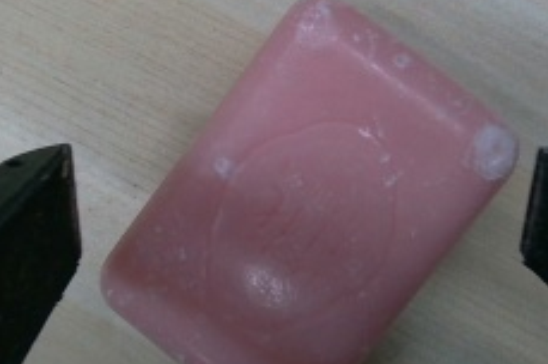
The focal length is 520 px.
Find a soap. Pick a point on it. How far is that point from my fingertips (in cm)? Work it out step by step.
Where the fingertips would meet: pixel (293, 166), depth ≈ 11.2 cm
Soap: pixel (341, 173), depth ≈ 9.5 cm
Ahead = object depth - fingertip depth = 9.5 - 11.2 = -1.7 cm
Right of the fingertips ≈ 0.7 cm
Down from the fingertips ≈ 0.0 cm
Distance = √(ahead² + right² + down²) = √((-1.7)² + 0.7² + 0.0²) = 1.8 cm
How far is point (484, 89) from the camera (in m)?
0.122
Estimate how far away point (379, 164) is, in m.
0.094
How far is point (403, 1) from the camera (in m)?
0.124
